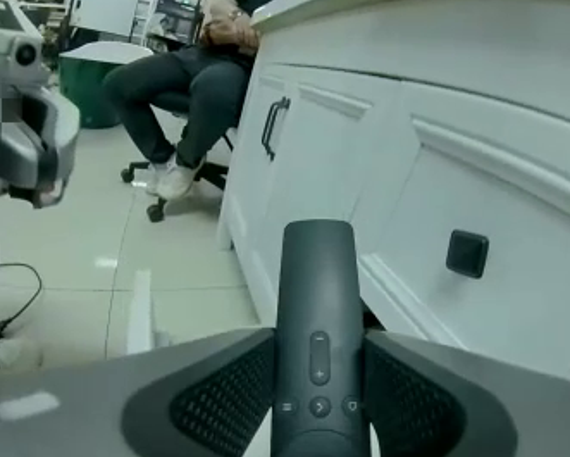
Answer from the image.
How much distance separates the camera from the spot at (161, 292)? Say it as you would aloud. Thirty inches
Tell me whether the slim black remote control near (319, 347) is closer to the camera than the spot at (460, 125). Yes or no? Yes
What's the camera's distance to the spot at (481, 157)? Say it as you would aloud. Six inches
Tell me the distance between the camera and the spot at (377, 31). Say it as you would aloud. Nine inches
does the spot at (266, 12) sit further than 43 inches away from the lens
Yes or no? No
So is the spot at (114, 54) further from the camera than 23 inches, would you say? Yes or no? Yes
